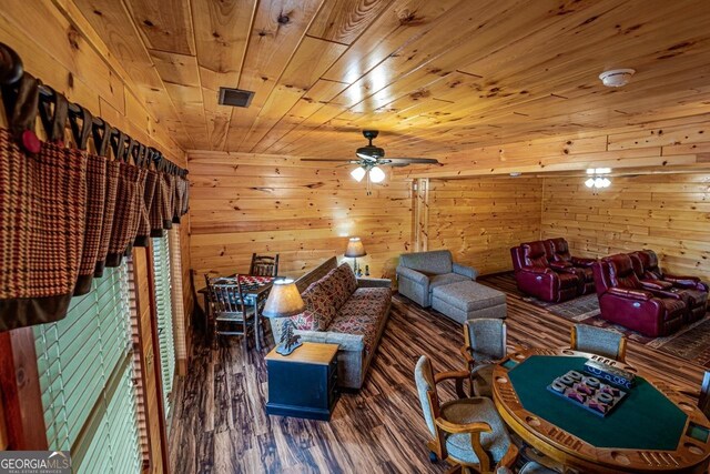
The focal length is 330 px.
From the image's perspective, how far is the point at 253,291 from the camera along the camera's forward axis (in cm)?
412

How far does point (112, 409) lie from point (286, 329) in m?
1.96

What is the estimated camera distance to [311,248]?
559 centimetres

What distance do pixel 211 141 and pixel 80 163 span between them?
3319 mm

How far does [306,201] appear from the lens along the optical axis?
546cm

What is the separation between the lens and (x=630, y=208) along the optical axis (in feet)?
22.3

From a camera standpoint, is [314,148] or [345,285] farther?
[345,285]

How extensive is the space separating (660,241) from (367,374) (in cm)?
653

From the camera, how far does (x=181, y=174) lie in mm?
2604

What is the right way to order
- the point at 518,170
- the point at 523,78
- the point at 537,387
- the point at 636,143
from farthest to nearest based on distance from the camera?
1. the point at 518,170
2. the point at 636,143
3. the point at 537,387
4. the point at 523,78

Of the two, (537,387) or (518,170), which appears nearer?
(537,387)

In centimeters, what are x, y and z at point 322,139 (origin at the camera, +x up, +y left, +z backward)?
(97, 32, -330)

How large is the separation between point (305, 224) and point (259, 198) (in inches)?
34.1

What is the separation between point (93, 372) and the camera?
120 centimetres

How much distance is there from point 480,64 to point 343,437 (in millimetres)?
2820

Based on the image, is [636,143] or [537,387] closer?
[537,387]

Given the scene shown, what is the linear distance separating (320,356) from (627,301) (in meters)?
4.66

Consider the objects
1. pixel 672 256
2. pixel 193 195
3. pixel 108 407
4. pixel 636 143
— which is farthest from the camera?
pixel 672 256

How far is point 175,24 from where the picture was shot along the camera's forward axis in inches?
42.9

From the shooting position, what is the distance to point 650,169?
124 inches

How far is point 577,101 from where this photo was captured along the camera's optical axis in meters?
2.03

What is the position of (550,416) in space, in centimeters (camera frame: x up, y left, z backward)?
(-109, -119, -201)

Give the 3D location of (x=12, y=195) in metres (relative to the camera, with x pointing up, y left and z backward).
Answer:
(0.07, 0.57, -0.55)
